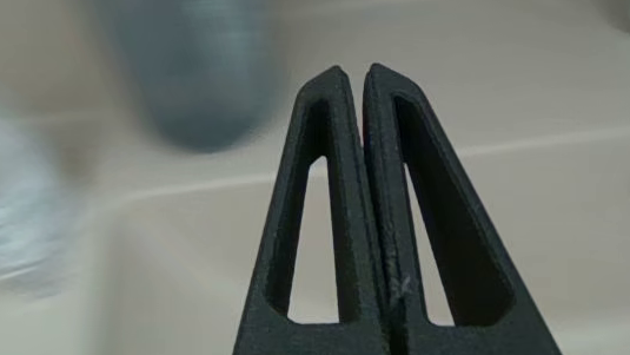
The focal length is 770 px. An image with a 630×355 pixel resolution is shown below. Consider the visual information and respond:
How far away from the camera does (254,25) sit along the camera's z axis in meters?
0.35

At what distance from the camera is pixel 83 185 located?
0.41 metres

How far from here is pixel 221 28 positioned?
0.33 meters

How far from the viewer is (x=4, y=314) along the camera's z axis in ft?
1.36

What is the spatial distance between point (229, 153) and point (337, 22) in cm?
10.5

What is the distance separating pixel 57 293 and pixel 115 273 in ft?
0.23

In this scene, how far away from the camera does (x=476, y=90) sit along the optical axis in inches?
15.39

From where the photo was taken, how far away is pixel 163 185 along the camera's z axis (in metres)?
0.39

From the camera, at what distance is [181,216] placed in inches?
15.33

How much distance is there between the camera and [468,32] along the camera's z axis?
41.3cm

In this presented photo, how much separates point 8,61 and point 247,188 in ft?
0.60

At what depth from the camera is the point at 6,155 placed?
347mm

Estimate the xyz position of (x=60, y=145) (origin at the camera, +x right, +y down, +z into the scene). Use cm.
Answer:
(-15.4, -2.0, 45.1)

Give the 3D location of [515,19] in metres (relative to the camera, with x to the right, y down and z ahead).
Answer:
(0.109, -0.087, 0.413)

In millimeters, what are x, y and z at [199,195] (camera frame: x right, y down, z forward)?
(-59, 8, 383)

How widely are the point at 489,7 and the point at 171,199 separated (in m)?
0.20
